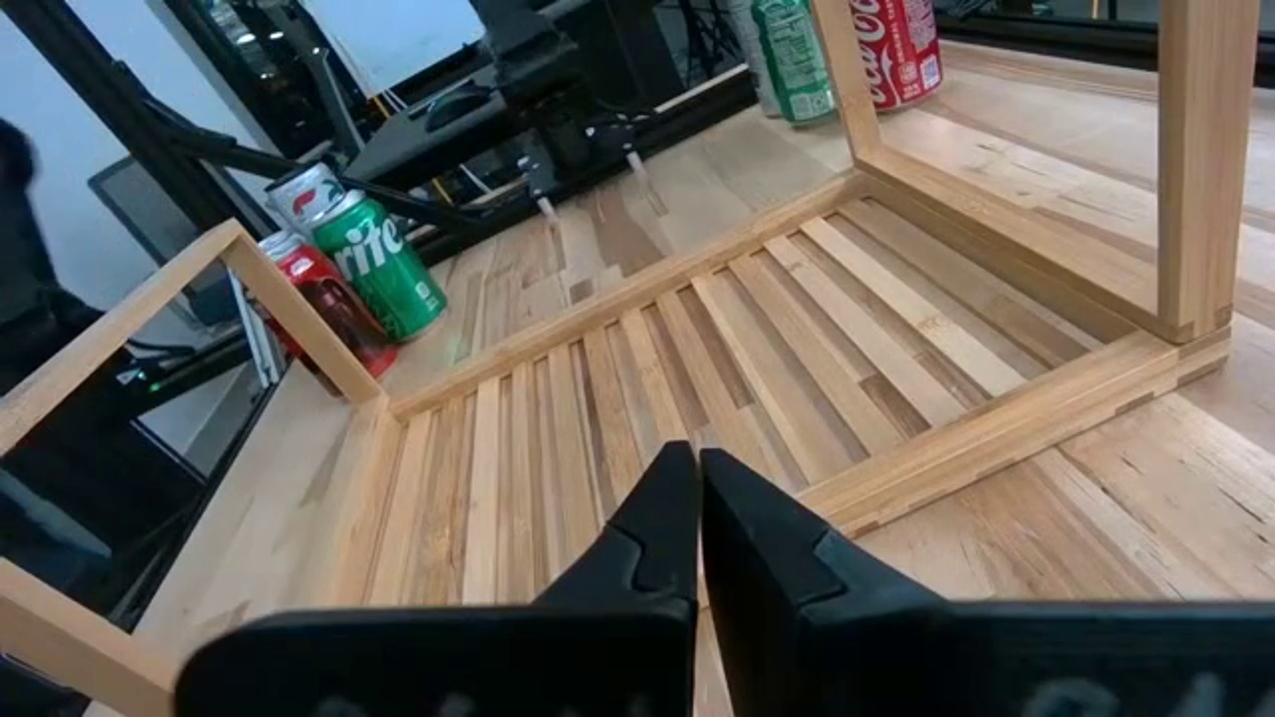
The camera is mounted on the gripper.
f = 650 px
Reading this photo right to left, which comes first, the green can at (x=355, y=232) or the red can at (x=897, y=28)?
the red can
To get the red can at (x=897, y=28) sliding away from the green can at (x=355, y=232), which side of it do I hit, left or right, camera view?
left
